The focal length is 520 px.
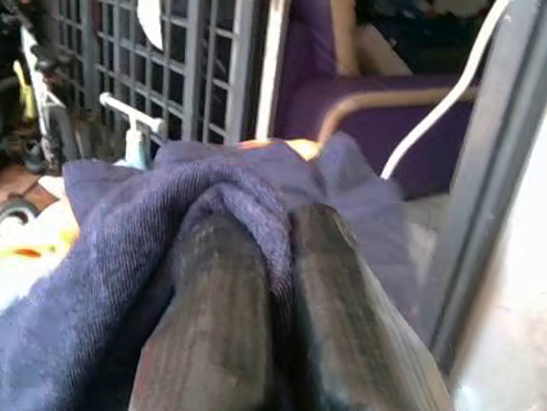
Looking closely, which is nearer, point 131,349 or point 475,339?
point 131,349

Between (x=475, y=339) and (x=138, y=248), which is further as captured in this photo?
(x=475, y=339)

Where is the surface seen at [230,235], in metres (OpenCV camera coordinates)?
(-0.007, 0.005, 0.082)

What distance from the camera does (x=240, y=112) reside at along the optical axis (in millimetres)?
1408

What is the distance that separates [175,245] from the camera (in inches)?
3.37

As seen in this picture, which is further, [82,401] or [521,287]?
[521,287]

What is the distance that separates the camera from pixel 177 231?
3.43 inches

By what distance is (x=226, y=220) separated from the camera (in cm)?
8.6

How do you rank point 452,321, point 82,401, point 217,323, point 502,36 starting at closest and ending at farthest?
1. point 217,323
2. point 82,401
3. point 502,36
4. point 452,321

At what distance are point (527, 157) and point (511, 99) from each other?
0.09m

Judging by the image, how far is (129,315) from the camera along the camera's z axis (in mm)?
82

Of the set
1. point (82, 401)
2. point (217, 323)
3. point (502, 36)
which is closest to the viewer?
point (217, 323)

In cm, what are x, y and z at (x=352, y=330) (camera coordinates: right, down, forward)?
(0.9, 1.5, 6.3)

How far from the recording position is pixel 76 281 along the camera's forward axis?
0.271 ft

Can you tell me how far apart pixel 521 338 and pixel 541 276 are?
122mm

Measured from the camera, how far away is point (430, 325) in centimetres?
100.5

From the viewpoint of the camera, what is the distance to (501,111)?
81.3cm

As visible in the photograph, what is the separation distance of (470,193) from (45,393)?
34.63 inches

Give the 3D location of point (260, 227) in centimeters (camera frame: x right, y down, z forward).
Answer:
(-0.2, 0.4, 8.3)

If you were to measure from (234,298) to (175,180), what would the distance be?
1.16 inches

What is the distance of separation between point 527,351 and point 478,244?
21.0 centimetres

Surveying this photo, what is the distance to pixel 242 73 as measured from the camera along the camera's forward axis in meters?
1.37
